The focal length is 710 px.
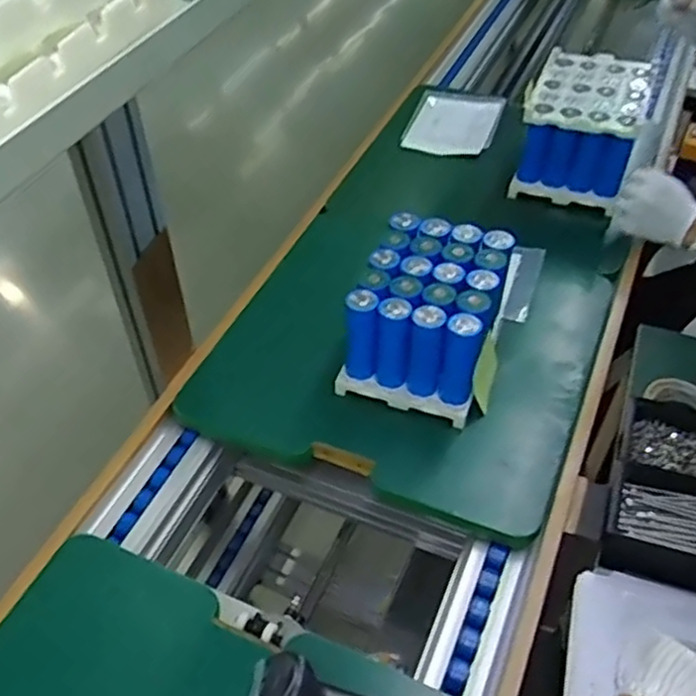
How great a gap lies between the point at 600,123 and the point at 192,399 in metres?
0.774

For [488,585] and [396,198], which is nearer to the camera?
[488,585]

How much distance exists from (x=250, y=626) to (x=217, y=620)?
0.118 feet

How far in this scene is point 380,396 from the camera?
37.37 inches

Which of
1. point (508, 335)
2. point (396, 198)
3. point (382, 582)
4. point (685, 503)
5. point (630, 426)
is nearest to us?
point (685, 503)

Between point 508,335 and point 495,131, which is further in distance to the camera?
point 495,131

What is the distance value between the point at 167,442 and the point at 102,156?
0.382 meters

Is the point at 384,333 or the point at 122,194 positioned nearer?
the point at 122,194

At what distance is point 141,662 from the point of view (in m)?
0.748

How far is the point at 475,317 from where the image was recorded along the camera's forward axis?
0.861 metres

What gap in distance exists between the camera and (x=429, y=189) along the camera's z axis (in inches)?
55.98

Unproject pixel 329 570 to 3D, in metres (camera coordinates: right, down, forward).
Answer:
(-0.034, 0.410, 1.277)

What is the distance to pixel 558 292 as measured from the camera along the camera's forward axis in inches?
44.38

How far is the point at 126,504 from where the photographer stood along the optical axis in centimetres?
87.8

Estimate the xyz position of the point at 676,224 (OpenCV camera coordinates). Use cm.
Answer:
(49.1, -18.2, 112.1)

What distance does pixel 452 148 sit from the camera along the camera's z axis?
1423 millimetres

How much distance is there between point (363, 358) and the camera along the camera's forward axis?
3.106 ft

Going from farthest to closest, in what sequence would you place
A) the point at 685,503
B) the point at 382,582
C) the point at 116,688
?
the point at 382,582, the point at 685,503, the point at 116,688

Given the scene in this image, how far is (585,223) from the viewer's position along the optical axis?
124.8cm

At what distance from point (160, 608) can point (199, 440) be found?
0.825 ft

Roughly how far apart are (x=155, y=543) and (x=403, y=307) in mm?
439

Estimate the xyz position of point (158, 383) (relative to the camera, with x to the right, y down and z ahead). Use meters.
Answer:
(-0.271, 0.051, 0.995)

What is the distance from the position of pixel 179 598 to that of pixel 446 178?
0.952 metres
